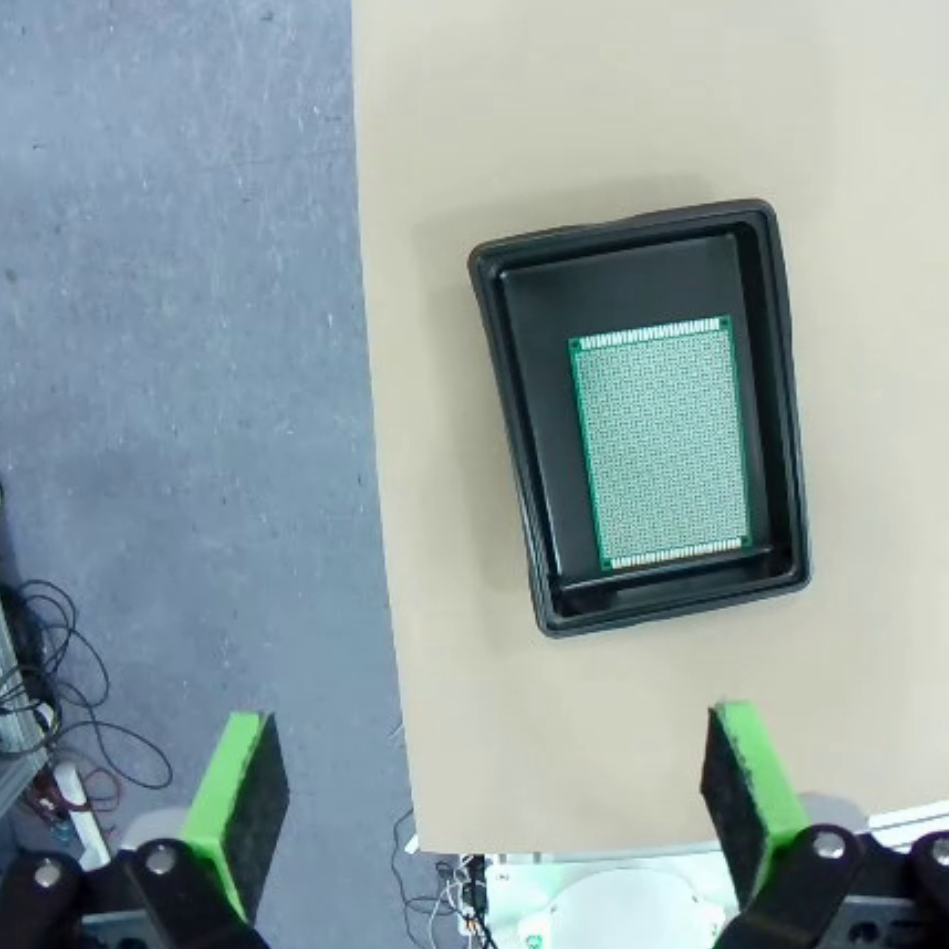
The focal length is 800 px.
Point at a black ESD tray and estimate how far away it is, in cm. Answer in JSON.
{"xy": [554, 286], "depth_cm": 36.4}
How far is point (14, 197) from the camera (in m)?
1.20
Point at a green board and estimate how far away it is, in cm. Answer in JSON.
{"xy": [658, 386], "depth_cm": 37.8}
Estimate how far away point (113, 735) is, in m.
1.50
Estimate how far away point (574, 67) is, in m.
0.34
